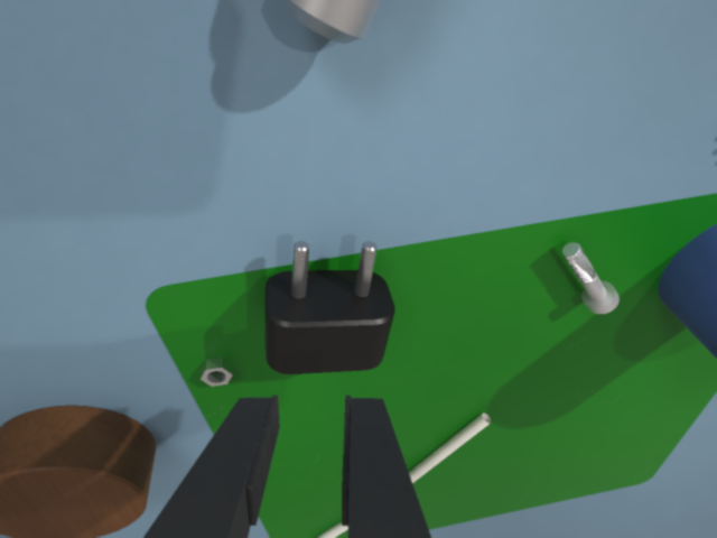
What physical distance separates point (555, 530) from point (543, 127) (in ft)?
1.134

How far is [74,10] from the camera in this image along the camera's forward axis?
0.307 feet

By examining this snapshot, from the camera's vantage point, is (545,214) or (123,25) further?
(545,214)

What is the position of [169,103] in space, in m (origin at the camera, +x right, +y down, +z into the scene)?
(-0.044, -0.039, 0.108)

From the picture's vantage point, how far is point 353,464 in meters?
0.085

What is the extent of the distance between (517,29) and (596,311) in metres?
0.106

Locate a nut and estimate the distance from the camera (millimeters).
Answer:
[216,376], 170 millimeters

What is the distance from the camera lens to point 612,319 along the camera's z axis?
0.630 feet

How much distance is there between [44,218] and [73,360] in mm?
58

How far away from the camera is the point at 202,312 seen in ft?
0.496

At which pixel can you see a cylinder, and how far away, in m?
(73, 472), 0.154 m

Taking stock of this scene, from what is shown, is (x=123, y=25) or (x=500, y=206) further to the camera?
(x=500, y=206)

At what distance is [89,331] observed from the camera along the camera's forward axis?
5.86 inches

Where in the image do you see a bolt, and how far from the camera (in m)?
(596, 291), 0.165 m

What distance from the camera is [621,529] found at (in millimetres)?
383

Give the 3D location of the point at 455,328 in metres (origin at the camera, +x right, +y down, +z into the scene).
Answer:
(0.037, 0.023, 0.179)

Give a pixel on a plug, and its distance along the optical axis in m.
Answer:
(327, 316), 0.132 m

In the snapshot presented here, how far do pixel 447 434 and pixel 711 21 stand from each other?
0.189 metres

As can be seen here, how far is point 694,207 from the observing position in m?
0.158

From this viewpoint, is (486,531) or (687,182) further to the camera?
(486,531)

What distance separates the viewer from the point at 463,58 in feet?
0.371
